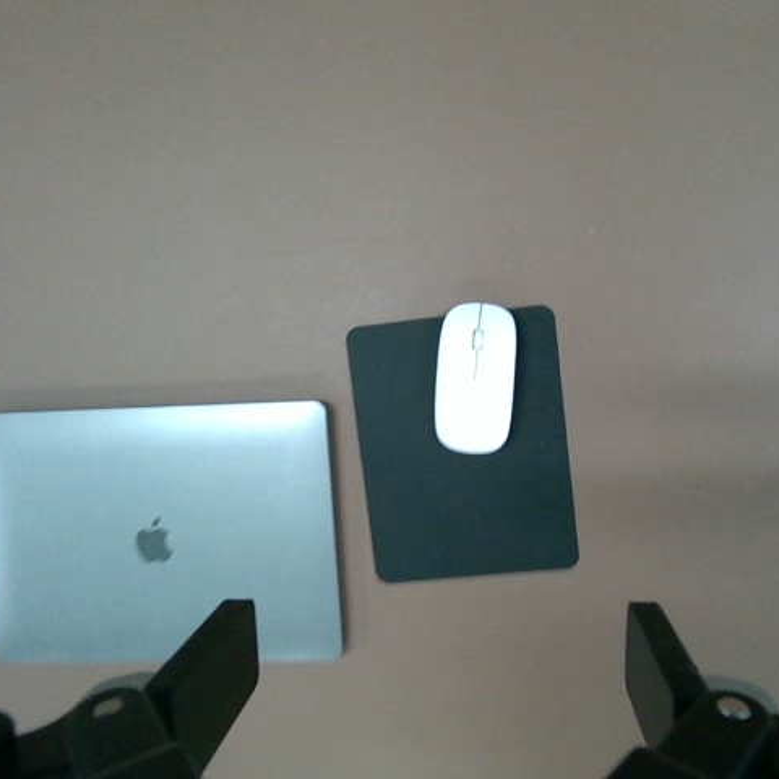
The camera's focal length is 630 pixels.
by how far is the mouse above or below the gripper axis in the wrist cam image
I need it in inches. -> Up by 3.1 inches.
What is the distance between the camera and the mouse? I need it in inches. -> Roughly 18.2 inches.
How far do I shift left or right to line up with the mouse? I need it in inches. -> Right by 0.3 inches.
